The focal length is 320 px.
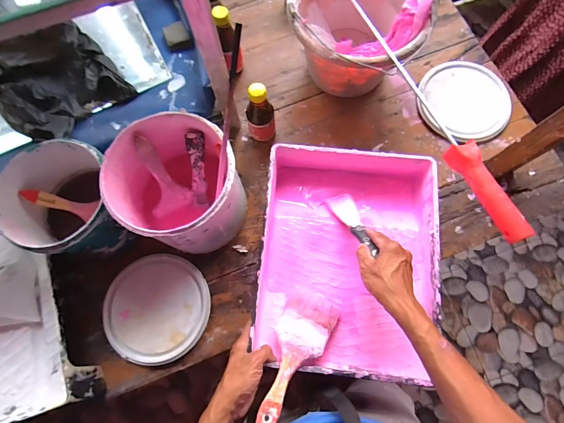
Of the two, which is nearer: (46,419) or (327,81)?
(327,81)

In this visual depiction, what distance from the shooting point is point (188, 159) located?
52.4 centimetres

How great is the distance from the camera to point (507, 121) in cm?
64.5

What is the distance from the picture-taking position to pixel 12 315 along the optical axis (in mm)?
536

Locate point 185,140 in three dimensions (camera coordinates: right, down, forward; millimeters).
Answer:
(-149, -110, 503)

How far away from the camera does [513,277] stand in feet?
4.291

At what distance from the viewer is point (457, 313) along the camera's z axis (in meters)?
1.281

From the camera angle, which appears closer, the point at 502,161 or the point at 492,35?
the point at 502,161

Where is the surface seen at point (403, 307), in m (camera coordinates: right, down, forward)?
(0.145, 0.115, 0.389)

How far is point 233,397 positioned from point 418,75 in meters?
0.680

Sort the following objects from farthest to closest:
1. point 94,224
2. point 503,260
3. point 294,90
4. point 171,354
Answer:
point 503,260 > point 294,90 > point 171,354 > point 94,224

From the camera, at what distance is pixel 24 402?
0.508 metres

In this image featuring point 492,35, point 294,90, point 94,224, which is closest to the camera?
point 94,224

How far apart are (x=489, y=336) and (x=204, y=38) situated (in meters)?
1.413

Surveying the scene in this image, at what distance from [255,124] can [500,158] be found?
44.3 centimetres

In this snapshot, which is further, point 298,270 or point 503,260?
point 503,260

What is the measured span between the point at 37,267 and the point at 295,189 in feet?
1.575

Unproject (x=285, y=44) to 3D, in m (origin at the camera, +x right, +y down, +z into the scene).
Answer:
(0.008, -0.371, 0.722)

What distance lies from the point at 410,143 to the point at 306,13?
31.7 cm

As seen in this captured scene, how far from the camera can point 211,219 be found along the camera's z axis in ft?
1.426

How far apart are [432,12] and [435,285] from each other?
44.4 centimetres

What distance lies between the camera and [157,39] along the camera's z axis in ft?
2.263

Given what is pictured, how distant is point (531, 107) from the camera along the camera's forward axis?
3.369 ft
